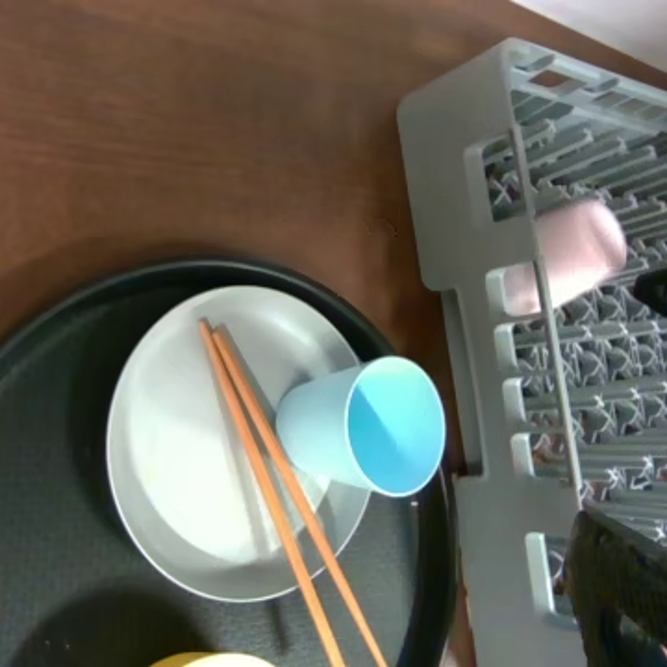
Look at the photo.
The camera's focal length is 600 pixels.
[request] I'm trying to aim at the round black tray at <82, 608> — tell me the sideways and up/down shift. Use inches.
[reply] left by 4.1, down by 7.8
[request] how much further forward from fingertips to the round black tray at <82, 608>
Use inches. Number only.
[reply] 5.9
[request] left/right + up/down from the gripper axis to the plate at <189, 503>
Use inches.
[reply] left by 2.1, down by 6.8
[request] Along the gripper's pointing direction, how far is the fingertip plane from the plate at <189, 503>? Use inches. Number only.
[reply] 8.0
